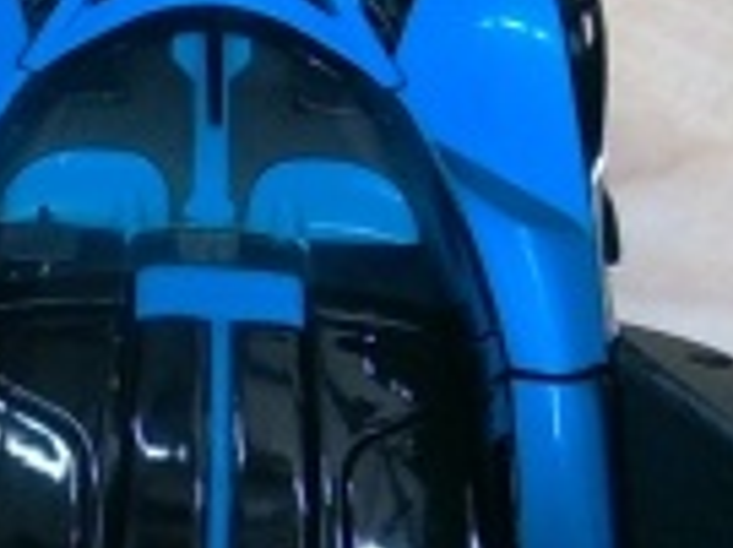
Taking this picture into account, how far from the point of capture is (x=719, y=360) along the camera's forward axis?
94 mm

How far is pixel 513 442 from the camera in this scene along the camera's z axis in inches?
3.48

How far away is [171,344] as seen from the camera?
0.08 meters

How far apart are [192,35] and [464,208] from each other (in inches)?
0.97

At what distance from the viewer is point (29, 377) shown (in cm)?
8.2

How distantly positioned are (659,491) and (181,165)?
0.134ft

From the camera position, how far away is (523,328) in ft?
0.30

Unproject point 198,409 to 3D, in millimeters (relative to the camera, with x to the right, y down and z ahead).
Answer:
(-12, 9, 82)

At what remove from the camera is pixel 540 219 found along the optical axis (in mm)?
93

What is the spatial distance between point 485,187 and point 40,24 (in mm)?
36

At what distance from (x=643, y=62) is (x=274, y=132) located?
10.2 centimetres

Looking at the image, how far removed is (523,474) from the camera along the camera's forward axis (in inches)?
3.45

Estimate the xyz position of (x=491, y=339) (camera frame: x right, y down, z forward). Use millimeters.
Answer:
(8, 5, 90)

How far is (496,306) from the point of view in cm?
9.1

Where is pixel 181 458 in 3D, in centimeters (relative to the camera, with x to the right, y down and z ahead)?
(-1.3, 1.3, 8.1)

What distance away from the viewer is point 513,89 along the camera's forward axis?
0.10 m

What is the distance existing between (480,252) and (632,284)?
0.264 ft
